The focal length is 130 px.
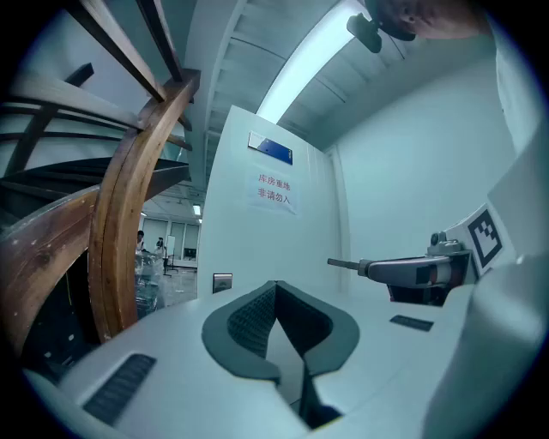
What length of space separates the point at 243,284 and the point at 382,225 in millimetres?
825

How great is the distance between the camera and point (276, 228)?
0.615m

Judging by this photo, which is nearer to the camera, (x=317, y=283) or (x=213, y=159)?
(x=317, y=283)

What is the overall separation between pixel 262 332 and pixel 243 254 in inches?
17.77

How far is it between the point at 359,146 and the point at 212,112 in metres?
1.479

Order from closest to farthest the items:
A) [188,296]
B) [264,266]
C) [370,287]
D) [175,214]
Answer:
[264,266] → [370,287] → [188,296] → [175,214]

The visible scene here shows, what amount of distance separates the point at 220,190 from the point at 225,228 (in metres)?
0.156

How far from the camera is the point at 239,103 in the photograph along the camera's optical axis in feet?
3.326

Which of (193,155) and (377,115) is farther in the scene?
(193,155)

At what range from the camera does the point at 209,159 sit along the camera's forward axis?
188.8 cm

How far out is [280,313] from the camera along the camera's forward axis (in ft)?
0.301

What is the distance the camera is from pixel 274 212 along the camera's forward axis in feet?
2.045

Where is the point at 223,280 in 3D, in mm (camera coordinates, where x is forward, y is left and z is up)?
(445, 195, -235)

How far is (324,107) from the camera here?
3.310 ft

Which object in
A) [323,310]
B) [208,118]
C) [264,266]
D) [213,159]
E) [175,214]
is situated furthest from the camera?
[175,214]

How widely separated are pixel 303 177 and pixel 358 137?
23.65 inches

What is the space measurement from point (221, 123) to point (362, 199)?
5.375ft

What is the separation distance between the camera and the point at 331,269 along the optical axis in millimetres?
788

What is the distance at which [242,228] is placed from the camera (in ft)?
1.725

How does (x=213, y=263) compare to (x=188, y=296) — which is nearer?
(x=213, y=263)

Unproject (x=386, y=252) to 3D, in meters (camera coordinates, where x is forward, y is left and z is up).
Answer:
(0.607, -0.650, -0.196)

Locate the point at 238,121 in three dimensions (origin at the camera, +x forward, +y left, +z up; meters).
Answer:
(0.596, 0.197, 0.536)

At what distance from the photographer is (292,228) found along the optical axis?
66.6cm
